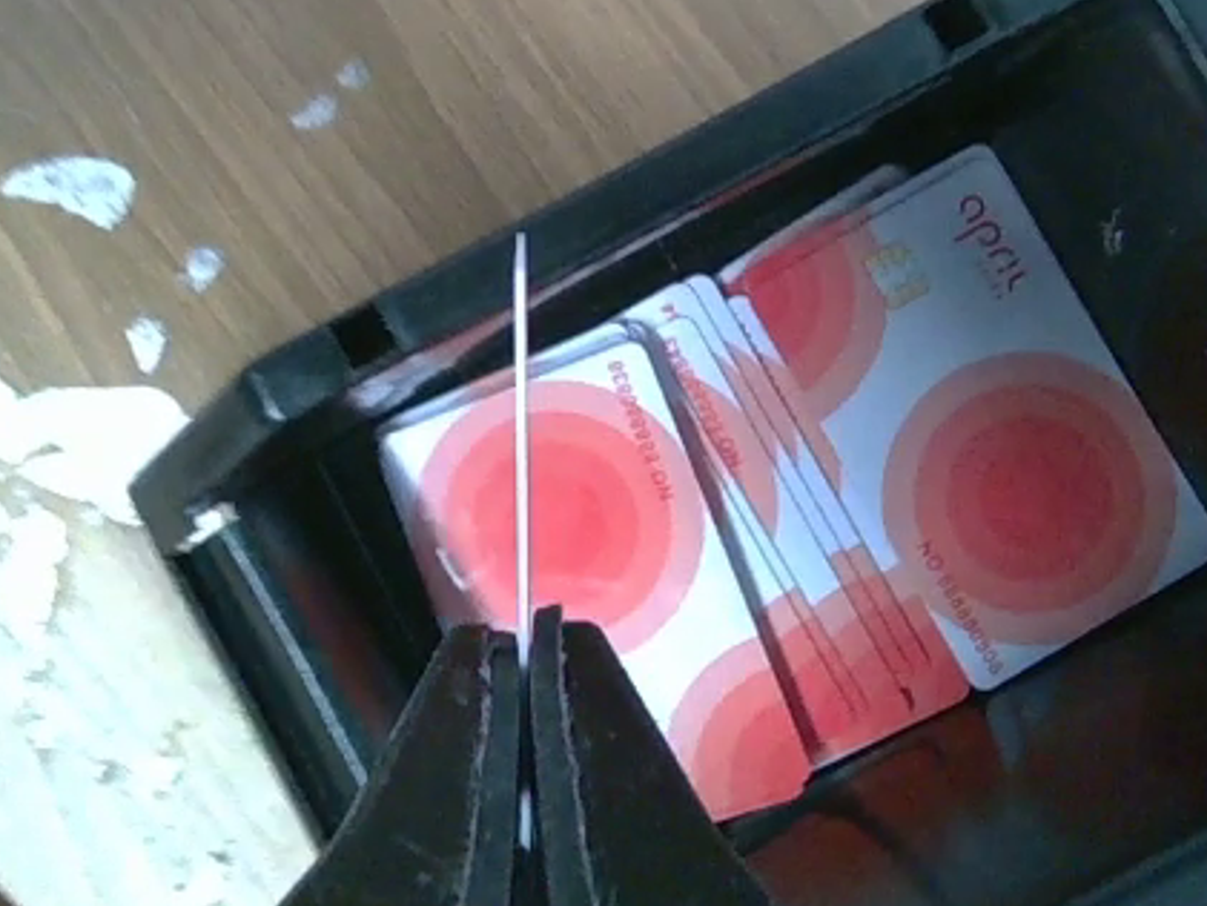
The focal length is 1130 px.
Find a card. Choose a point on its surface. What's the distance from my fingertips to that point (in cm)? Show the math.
Where the fingertips would meet: pixel (526, 685), depth: about 9.6 cm
Card: pixel (1004, 468), depth: about 20.8 cm
Forward = object depth - fingertip depth = 20.8 - 9.6 = 11.2 cm
Right of the fingertips: about 8.9 cm
Down from the fingertips: about -0.2 cm
Straight-line distance = sqrt(forward^2 + right^2 + down^2) = sqrt(11.2^2 + 8.9^2 + (-0.2)^2) = 14.3 cm
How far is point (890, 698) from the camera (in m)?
0.206
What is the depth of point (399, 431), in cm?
21.3
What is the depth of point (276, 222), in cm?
22.9
